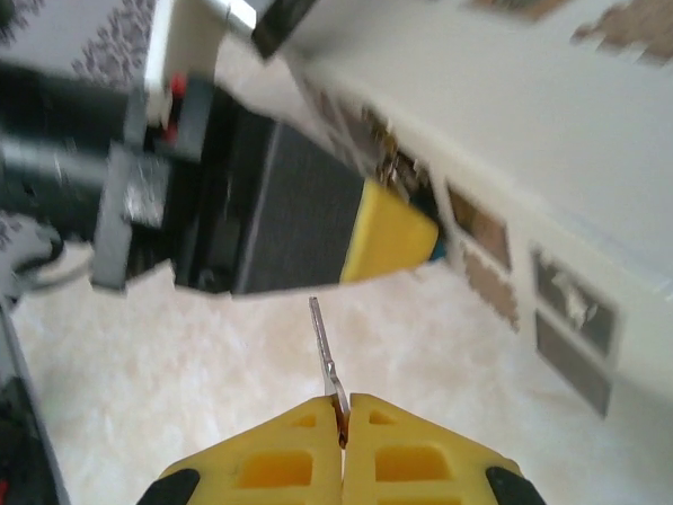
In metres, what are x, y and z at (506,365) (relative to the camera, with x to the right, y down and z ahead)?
(0.077, 0.052, 0.201)

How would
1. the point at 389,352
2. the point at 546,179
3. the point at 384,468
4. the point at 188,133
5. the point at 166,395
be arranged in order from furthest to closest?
the point at 166,395, the point at 389,352, the point at 188,133, the point at 546,179, the point at 384,468

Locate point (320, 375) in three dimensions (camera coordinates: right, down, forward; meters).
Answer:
(-0.009, 0.071, 0.257)

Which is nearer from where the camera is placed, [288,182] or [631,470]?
[288,182]

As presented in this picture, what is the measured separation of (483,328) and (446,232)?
0.245 feet

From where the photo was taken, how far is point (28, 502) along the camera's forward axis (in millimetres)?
349

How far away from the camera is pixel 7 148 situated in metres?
0.14

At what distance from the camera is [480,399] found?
201mm

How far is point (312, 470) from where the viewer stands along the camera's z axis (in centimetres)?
6.5

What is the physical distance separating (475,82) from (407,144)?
0.03 meters

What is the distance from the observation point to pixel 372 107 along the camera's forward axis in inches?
5.97

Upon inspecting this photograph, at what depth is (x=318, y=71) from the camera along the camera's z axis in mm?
181

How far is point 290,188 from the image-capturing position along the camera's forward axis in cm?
13.8

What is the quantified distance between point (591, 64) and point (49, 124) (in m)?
0.16

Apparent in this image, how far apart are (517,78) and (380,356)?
0.16 meters

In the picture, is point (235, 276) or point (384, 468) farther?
point (235, 276)

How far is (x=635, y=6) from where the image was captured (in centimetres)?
12.2

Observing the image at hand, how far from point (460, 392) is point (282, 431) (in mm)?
152

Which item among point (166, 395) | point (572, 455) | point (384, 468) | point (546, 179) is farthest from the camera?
point (166, 395)

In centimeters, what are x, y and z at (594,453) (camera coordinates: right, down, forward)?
(9.9, 7.7, 16.8)

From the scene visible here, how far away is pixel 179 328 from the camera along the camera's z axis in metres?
0.36

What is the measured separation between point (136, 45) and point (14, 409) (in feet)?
1.70

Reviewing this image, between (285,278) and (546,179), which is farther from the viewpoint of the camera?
(285,278)
